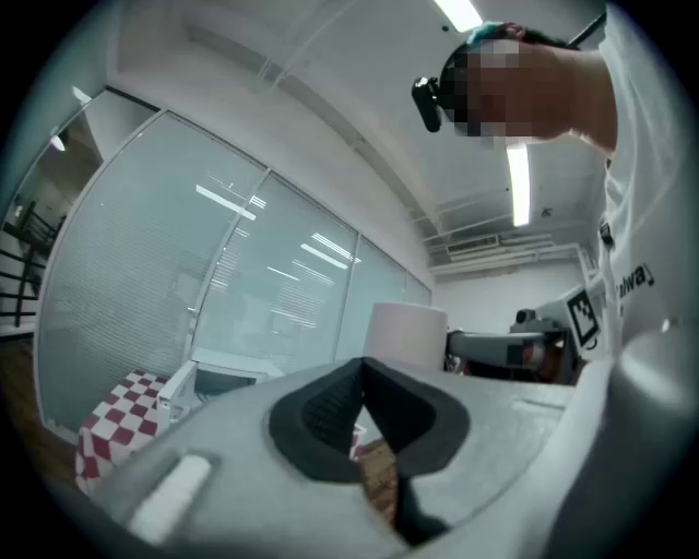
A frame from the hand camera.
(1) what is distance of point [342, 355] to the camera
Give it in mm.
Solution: 1595 mm
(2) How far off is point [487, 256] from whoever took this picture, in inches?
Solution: 101.5 in
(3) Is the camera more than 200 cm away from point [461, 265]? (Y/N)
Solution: Y
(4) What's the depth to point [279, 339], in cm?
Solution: 118.9 cm
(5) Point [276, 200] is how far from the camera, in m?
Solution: 1.301 m
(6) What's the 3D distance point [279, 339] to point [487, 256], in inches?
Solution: 139.2 in
